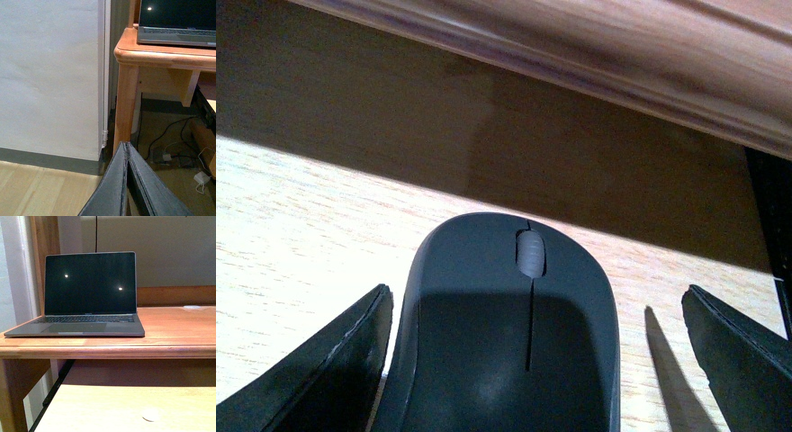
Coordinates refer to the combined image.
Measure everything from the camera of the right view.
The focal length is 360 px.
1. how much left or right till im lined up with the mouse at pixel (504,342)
Something like 0.008m to the left.
